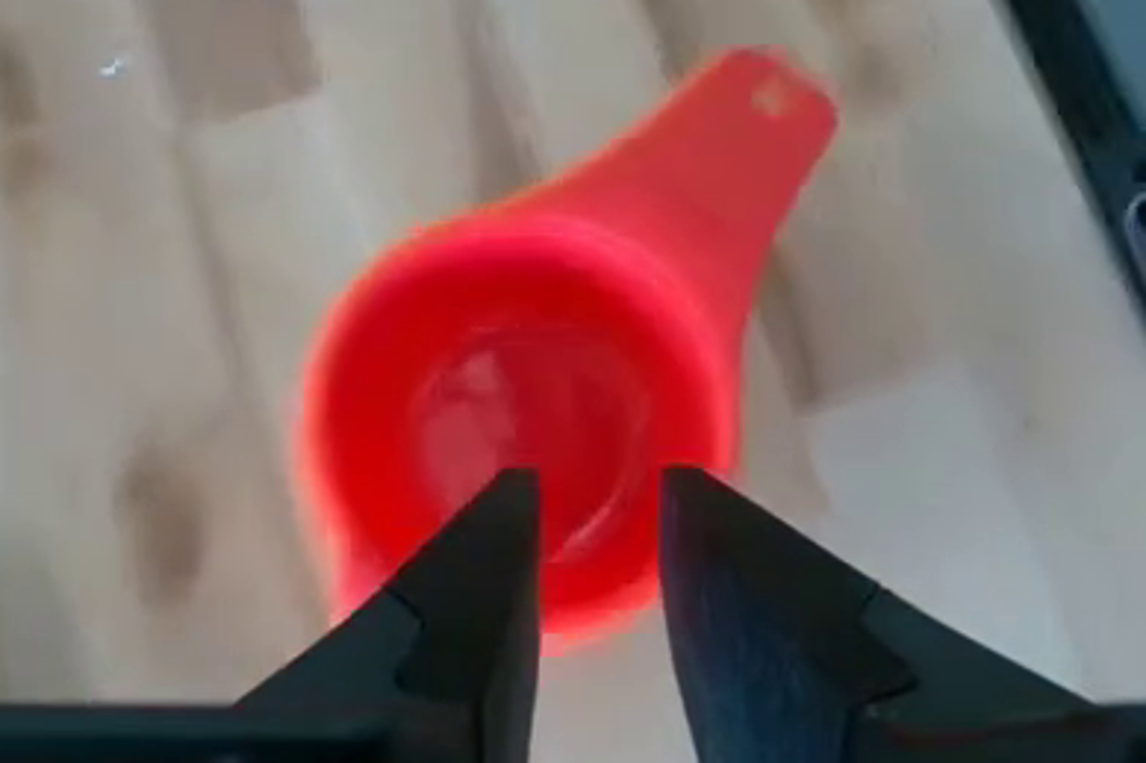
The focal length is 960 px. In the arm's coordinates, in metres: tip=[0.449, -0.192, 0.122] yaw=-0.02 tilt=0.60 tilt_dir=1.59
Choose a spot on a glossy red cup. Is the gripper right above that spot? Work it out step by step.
Glossy red cup: at (531, 425)
Where the gripper would land: (584, 547)
Offset right in the picture: about -0.011 m
Offset up in the picture: about 0.027 m
Picture right, in the arm's axes = (cos(yaw), sin(yaw)) = (cos(-0.02), sin(-0.02)) = (1.000, -0.020)
Picture up, in the arm's axes = (-sin(yaw), cos(yaw)) = (0.020, 1.000)
Move = offset right * picture right + offset up * picture up = -0.011 * (1.000, -0.020) + 0.027 * (0.020, 1.000) = (-0.010, 0.027) m
Goal = tip + move = (0.449, -0.192) + (-0.010, 0.027) = (0.439, -0.165) m
Length of the move = sqrt((-0.010)^2 + 0.027^2) = 0.029 m
Lined up (within 0.02 m)? 0.029 >= 0.02, so no
